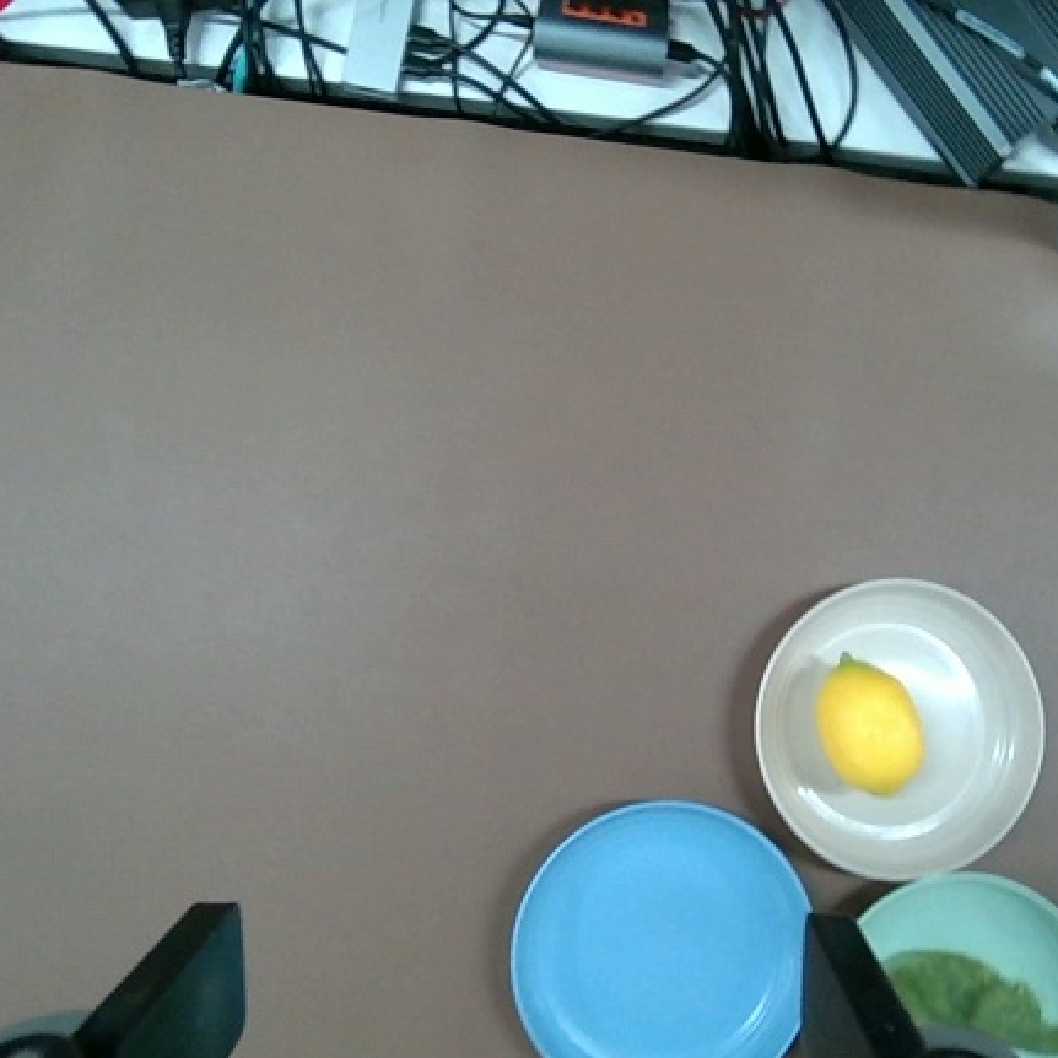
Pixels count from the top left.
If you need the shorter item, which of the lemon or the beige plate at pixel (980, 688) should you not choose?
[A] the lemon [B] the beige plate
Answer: [B]
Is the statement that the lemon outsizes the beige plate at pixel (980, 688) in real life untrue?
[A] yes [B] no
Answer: [A]
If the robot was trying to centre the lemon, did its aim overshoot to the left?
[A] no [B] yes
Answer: [B]
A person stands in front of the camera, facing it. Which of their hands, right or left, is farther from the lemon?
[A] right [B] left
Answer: [A]
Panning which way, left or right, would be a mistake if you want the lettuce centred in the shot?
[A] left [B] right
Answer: [A]
